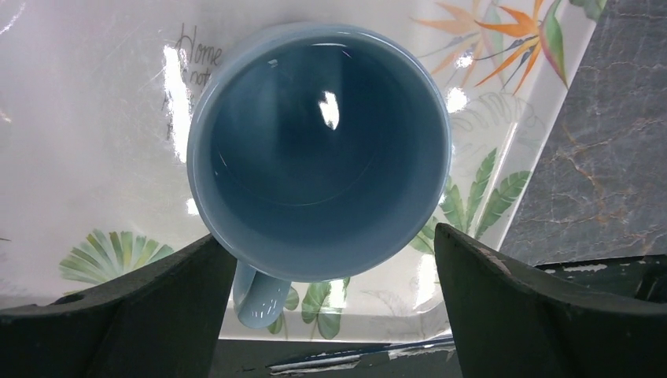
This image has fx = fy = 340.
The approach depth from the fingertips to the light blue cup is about 5.8 centimeters.
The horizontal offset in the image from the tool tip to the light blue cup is 0.8 centimeters to the left.
